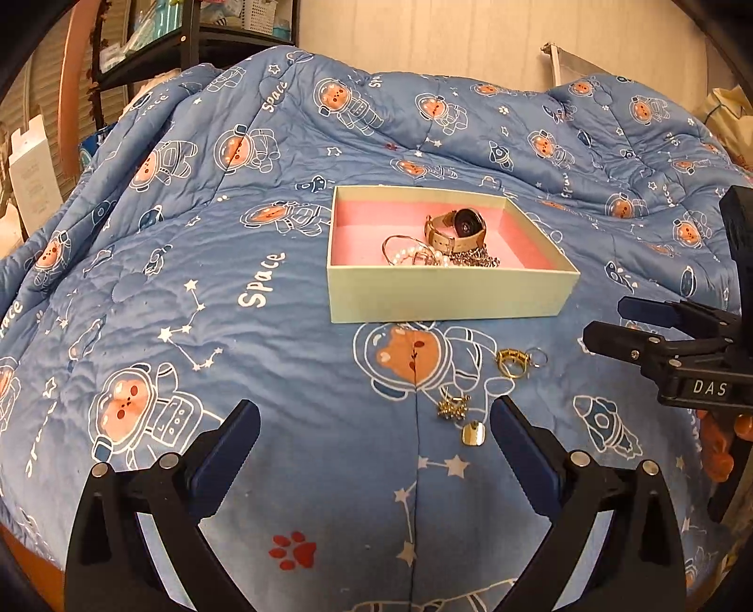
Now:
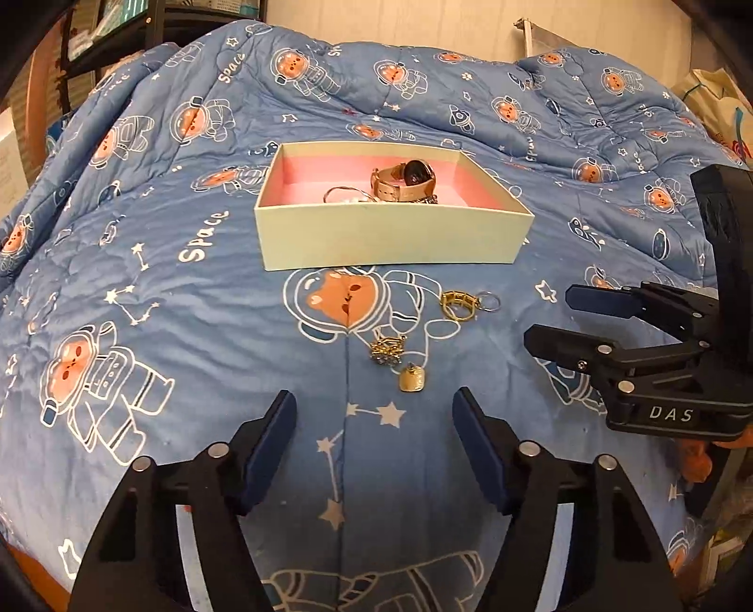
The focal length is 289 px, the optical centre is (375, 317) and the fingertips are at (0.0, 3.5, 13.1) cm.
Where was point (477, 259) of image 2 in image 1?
[527, 313]
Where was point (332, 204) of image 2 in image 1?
[400, 266]
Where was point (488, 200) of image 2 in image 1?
[534, 251]
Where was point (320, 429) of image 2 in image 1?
[395, 480]
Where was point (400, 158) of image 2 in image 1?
[450, 205]
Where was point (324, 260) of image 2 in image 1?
[389, 315]
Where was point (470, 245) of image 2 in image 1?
[522, 302]
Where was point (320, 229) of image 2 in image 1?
[388, 288]
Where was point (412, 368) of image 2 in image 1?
[474, 424]
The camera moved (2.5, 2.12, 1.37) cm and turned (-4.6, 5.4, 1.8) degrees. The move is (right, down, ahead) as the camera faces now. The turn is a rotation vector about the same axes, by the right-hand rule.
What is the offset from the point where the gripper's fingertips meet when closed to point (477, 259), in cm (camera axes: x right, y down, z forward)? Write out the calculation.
In image 1: (527, 313)
Lens distortion: too large to triangulate
Depth by eye ≈ 21.4 cm
Right of the camera ≈ 8.0 cm
Down from the camera ≈ -4.5 cm
From the fingertips = (right, down, depth) - fingertips = (8.0, -4.5, 21.4) - (0.0, 3.5, 13.1) = (8.0, -8.0, 8.3) cm
Between the fingers? no
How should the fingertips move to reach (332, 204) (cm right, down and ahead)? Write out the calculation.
In image 1: (400, 266)
Lens distortion: too large to triangulate
Depth by eye ≈ 16.1 cm
Right of the camera ≈ -2.6 cm
Down from the camera ≈ -6.7 cm
From the fingertips = (right, down, depth) - fingertips = (-2.6, -6.7, 16.1) - (0.0, 3.5, 13.1) = (-2.6, -10.2, 3.0) cm
Between the fingers? no
